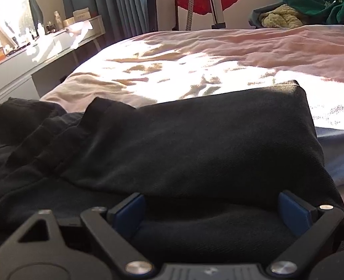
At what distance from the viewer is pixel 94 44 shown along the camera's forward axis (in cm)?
188.2

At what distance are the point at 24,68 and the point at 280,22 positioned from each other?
1462 mm

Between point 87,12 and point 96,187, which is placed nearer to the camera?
point 96,187

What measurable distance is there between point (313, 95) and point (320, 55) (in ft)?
0.59

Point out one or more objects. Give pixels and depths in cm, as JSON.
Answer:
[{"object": "pink rumpled bed", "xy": [325, 64], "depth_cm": 39.1}]

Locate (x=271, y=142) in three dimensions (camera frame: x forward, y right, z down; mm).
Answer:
(171, 72, 1)

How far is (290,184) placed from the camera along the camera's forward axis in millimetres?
137

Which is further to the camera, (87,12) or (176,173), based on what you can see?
(87,12)

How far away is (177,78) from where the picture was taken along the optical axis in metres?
0.45

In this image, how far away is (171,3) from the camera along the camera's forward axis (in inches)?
47.06

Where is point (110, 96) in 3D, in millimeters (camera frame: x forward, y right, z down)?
(452, -116, -81)

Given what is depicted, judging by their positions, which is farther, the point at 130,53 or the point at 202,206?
the point at 130,53

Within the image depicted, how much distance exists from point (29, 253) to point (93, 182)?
0.416 feet

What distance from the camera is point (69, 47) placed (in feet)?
4.88

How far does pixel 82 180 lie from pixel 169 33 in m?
0.60

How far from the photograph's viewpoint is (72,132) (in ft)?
0.83

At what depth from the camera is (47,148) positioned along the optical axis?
240 mm

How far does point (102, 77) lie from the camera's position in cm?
54.3
